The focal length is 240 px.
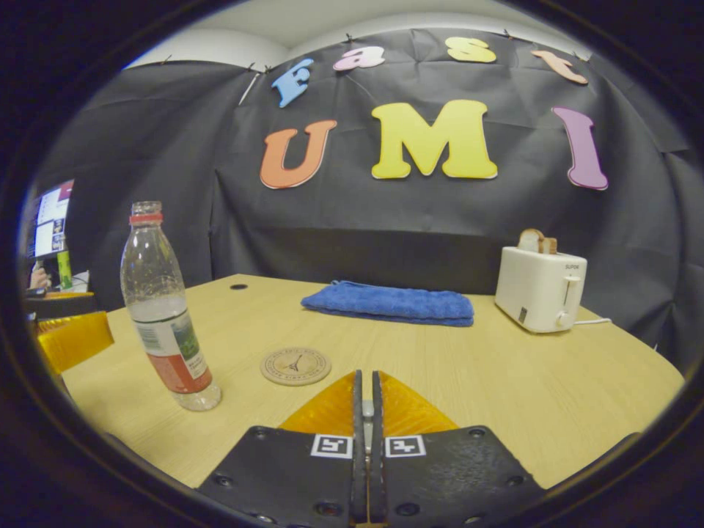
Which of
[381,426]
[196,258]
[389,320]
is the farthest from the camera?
[196,258]

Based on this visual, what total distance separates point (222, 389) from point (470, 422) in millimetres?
262

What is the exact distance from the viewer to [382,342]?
0.347m

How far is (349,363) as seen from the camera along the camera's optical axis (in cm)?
28.5

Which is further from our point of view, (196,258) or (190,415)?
(196,258)

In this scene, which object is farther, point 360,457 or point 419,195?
point 419,195

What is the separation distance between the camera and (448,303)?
17.15 inches

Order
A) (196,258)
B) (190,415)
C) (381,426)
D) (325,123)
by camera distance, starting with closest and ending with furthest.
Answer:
(381,426), (190,415), (325,123), (196,258)

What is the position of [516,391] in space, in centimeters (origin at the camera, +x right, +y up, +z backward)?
(18.8, -16.1, -19.0)

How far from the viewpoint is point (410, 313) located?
435 millimetres

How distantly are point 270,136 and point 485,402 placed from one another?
1.140m

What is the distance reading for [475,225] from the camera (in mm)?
596

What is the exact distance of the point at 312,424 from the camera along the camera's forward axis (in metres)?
0.079

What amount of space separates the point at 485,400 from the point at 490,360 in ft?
0.320

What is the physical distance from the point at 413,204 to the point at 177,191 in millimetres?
929

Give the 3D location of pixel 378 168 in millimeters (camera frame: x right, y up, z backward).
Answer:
(76, 337, -691)

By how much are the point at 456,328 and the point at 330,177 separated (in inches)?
25.25

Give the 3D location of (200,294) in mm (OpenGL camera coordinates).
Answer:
(-440, -87, -597)

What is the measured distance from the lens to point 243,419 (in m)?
0.163

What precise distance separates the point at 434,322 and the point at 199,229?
992mm

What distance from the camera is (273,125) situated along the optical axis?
0.850 meters

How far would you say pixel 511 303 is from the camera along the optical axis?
43.9 centimetres
